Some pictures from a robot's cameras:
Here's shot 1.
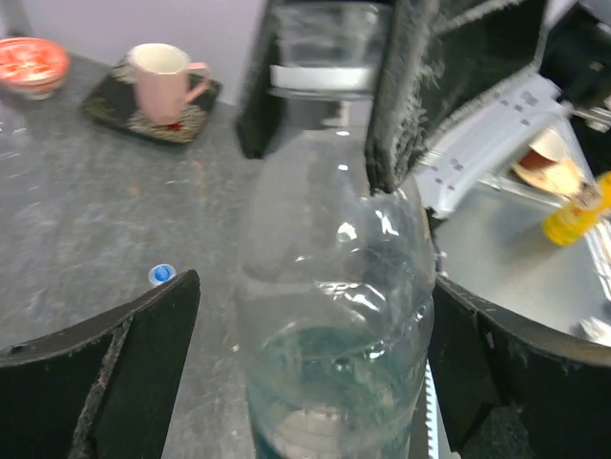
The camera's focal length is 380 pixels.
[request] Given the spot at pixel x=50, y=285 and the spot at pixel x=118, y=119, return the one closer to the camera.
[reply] the spot at pixel x=50, y=285
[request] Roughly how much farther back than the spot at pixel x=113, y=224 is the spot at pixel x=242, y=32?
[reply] 14.2 cm
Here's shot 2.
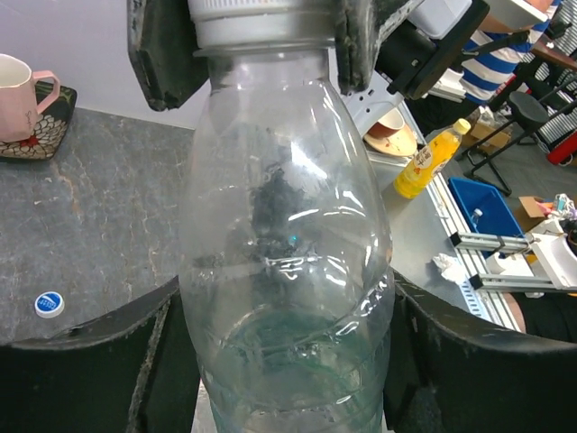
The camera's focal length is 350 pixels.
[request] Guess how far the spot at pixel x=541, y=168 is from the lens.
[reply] 328.1 cm
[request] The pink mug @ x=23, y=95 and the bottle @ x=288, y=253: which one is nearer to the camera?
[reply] the bottle
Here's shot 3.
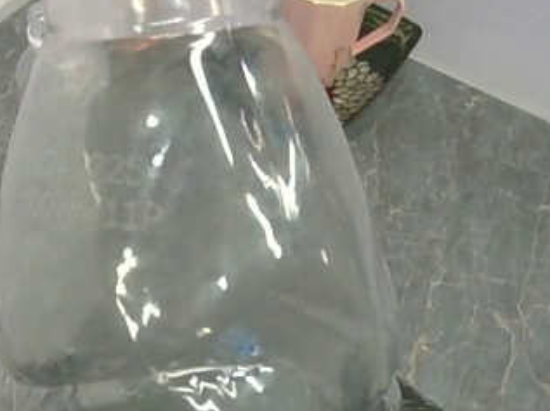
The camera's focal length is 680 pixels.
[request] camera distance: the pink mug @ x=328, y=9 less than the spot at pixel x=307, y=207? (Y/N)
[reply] N
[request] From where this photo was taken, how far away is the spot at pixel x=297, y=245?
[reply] 8.2 cm
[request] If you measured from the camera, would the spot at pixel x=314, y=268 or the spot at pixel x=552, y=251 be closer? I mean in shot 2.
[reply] the spot at pixel x=314, y=268
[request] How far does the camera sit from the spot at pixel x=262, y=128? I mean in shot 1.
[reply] 9.8 cm
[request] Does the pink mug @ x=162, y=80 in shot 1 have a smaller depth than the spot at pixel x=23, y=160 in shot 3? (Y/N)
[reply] N
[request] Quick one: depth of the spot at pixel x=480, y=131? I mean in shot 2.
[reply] 280.0 cm
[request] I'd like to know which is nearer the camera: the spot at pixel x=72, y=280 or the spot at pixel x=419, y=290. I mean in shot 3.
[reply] the spot at pixel x=72, y=280
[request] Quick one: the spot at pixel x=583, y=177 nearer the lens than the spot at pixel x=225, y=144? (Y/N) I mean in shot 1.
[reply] N
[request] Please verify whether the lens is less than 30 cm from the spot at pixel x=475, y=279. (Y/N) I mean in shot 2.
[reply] N
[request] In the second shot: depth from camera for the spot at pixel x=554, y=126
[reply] 355.7 cm
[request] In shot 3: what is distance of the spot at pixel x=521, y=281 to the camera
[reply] 60.1 cm
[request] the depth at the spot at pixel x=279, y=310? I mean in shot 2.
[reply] 7.3 cm
